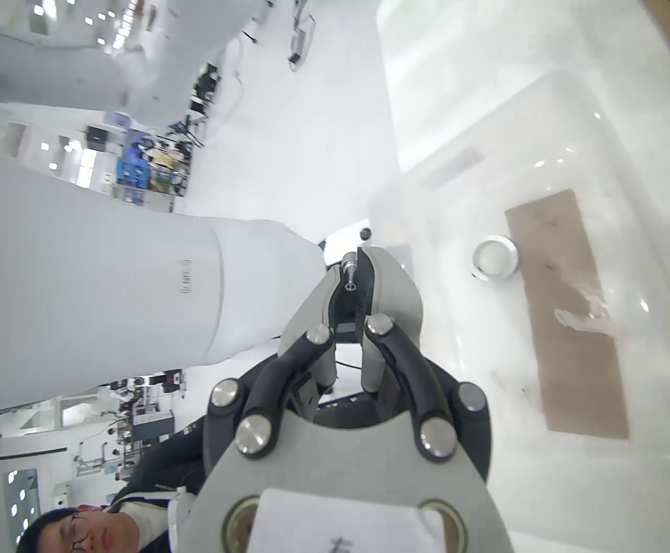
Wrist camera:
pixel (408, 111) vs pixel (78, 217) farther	Pixel (408, 111)
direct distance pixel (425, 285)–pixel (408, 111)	24.9 cm
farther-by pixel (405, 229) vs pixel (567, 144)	10.8 cm
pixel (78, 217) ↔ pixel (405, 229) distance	36.9 cm
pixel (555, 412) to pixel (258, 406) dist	27.8 cm
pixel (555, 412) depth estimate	21.7 cm
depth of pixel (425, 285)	32.0 cm
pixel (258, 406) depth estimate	6.4 cm
